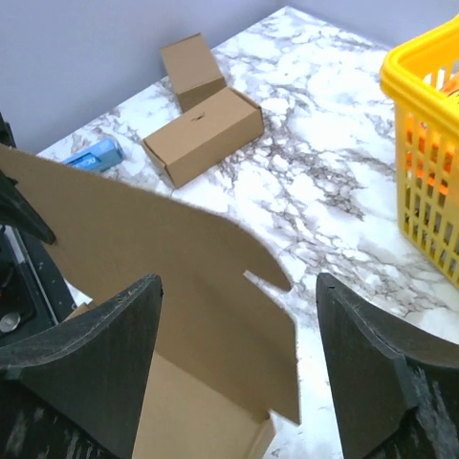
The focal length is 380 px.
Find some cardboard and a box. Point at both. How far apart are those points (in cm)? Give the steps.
Cardboard: pixel (226, 121), depth ~ 59.6 cm
Box: pixel (196, 76), depth ~ 68.7 cm
Offset across the image ~ 12.6 cm
Depth offset = 68.7 - 59.6 = 9.1 cm
Distance = sqrt(offset across the image**2 + depth offset**2) = sqrt(12.6**2 + 9.1**2) = 15.5 cm
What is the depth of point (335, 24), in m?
0.797
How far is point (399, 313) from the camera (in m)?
0.430
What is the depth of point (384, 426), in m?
0.073
